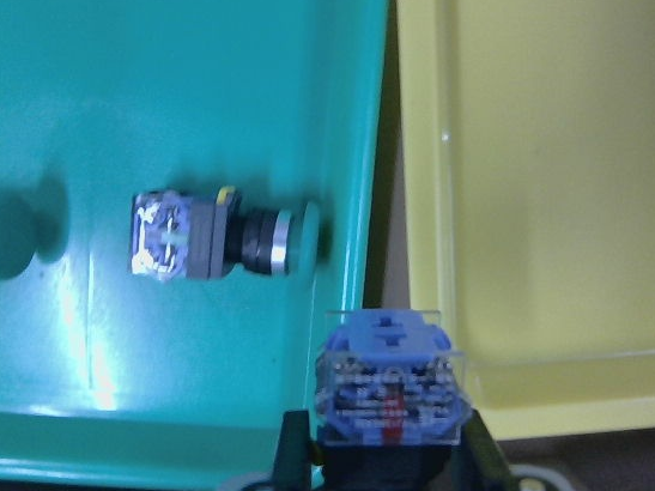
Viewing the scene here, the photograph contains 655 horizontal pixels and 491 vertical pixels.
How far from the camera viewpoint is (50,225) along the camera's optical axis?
0.261m

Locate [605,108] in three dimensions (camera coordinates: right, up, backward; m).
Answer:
(0.127, 0.063, -0.248)

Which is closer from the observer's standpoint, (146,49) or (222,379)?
(146,49)

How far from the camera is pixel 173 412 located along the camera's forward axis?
10.79 inches

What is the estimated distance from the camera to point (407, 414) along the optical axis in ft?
0.404

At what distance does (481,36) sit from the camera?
244 mm

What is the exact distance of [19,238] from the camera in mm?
250

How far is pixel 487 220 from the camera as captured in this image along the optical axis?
0.258 metres

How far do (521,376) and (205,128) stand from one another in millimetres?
188

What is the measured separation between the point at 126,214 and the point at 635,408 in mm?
248

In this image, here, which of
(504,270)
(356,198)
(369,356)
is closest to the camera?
(369,356)

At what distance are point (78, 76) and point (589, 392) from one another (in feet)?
0.893

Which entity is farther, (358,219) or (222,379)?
(222,379)

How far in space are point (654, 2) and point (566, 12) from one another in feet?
0.130

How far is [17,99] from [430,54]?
18.4 centimetres

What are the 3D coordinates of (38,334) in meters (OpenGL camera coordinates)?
(-0.138, -0.043, -0.269)

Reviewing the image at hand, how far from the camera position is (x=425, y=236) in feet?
0.766

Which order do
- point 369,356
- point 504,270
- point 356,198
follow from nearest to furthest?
point 369,356 → point 356,198 → point 504,270

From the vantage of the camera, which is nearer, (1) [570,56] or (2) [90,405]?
(1) [570,56]

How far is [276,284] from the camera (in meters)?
0.265

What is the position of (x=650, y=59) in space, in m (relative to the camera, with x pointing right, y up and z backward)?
(0.146, 0.084, -0.244)

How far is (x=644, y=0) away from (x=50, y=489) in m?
0.367

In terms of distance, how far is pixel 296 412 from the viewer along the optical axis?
151 mm
